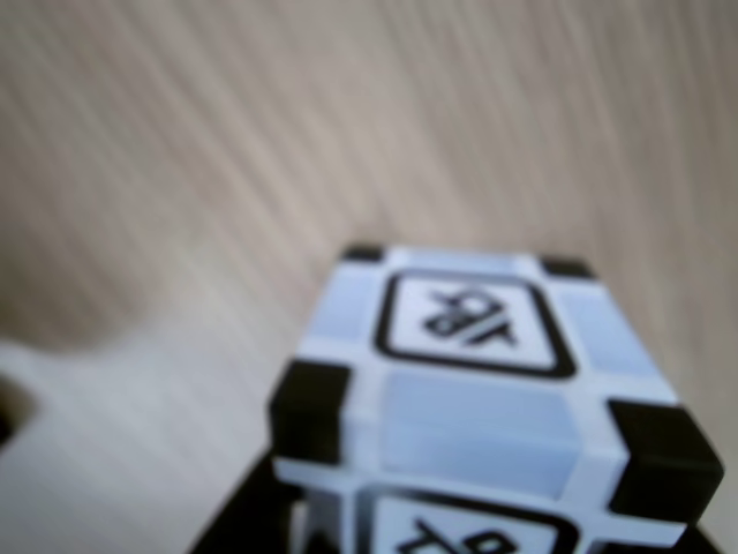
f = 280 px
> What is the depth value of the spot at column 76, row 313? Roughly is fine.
approximately 0.10 m
